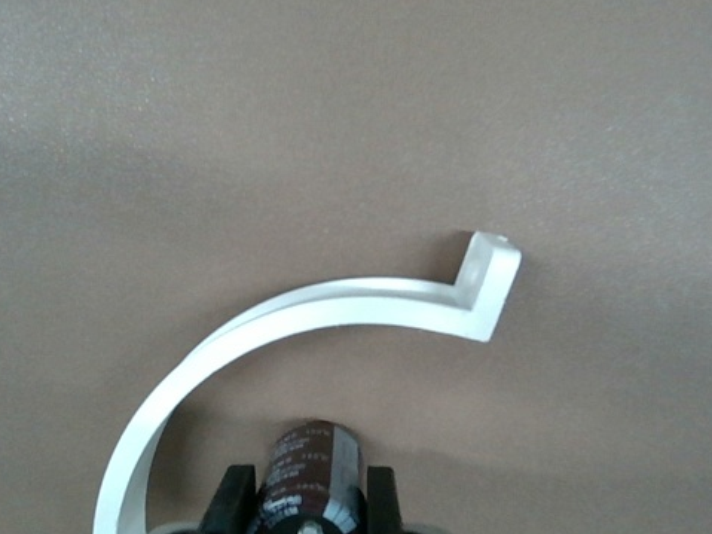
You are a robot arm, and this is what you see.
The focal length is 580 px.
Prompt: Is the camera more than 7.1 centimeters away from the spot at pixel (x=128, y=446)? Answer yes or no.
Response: yes

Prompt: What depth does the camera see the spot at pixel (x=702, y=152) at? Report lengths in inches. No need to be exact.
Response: about 7 inches

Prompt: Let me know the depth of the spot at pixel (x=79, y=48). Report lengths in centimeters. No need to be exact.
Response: about 16 centimeters

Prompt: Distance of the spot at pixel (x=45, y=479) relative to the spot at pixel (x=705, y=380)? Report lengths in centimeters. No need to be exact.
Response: about 21 centimeters

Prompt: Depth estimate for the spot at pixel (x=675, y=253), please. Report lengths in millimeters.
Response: about 169 millimeters

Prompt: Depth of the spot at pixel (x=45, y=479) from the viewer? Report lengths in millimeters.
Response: about 174 millimeters

